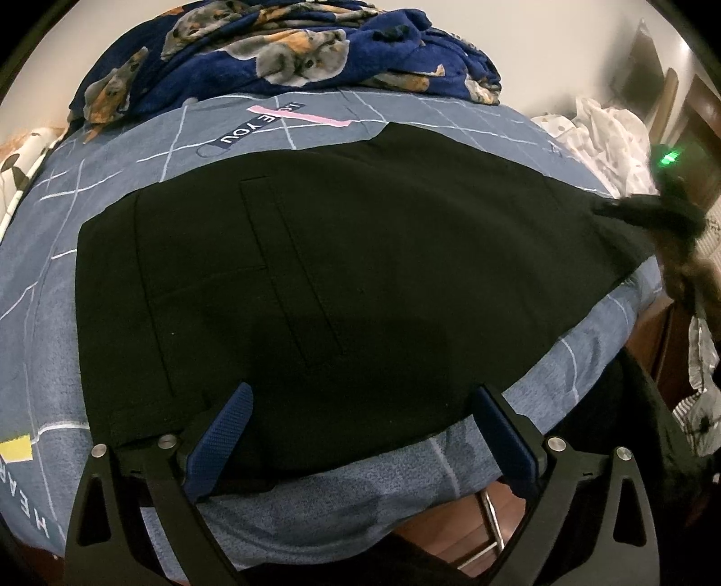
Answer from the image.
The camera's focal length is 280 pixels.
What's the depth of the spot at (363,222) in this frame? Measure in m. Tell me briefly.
Seen from the camera, the spot at (363,222) lies at a depth of 0.150 m.
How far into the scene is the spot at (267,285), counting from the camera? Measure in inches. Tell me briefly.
The range from the camera to the spot at (267,285) is 4.7 in.
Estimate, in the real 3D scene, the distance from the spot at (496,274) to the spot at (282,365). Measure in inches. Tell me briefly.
As the crow flies, the spot at (496,274) to the spot at (282,365) is 5.3 in.
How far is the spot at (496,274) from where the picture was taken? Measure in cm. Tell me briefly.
The distance between the lens and the spot at (496,274) is 15.9 cm.
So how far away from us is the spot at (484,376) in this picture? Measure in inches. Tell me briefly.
Relative to the camera, the spot at (484,376) sits at a depth of 4.9 in.
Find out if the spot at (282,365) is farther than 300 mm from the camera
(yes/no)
no
